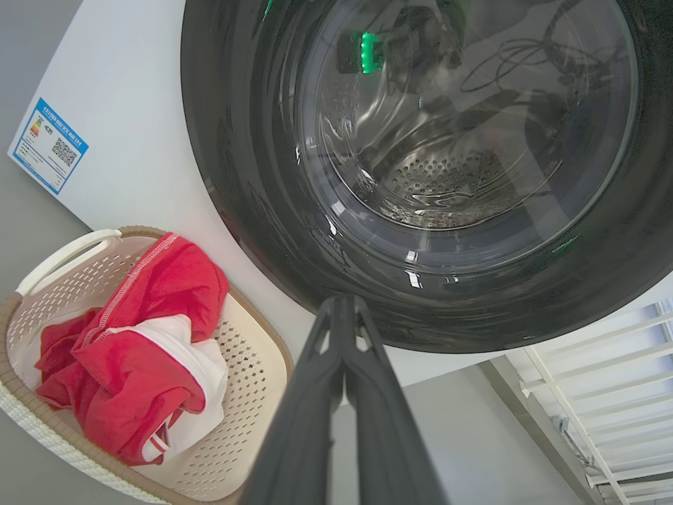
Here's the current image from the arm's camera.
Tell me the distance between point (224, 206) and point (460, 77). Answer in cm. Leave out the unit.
24.5

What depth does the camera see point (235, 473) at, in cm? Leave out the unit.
36.3

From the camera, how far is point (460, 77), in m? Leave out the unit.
0.281

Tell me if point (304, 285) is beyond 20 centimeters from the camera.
yes

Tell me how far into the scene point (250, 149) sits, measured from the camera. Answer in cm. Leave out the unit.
30.0

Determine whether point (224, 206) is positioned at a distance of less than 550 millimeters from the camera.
yes

